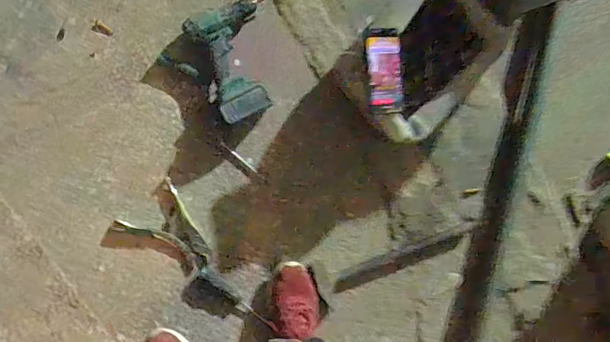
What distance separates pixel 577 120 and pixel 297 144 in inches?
27.87

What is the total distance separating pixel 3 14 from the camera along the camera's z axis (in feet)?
2.85

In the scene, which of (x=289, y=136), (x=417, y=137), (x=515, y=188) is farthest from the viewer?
(x=515, y=188)

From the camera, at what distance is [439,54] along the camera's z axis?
2.840 feet

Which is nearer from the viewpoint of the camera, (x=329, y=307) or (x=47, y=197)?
(x=47, y=197)

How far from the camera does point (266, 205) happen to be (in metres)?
1.00

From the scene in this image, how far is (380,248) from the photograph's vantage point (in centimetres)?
103.9

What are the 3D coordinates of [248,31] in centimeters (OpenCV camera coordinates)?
(-12.4, -30.8, 95.9)

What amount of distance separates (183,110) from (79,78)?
0.22 meters

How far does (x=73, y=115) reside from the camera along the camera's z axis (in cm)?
91.4

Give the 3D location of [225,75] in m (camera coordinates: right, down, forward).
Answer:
(-0.167, -0.200, 0.915)

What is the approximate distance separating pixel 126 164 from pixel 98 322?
359 mm

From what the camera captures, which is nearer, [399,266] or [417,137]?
[417,137]

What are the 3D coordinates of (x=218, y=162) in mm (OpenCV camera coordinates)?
(-192, -18, 964)

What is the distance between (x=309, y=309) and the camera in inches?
37.86

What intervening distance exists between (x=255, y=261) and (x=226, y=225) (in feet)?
0.35

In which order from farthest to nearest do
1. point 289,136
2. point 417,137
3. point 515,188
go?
1. point 515,188
2. point 289,136
3. point 417,137

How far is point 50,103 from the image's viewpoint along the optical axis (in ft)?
2.97

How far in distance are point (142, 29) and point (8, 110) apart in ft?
1.03

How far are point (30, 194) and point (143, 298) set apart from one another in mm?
324

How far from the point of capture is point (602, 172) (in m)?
1.13

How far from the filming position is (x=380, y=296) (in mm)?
1061

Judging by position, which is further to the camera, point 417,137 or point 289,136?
point 289,136
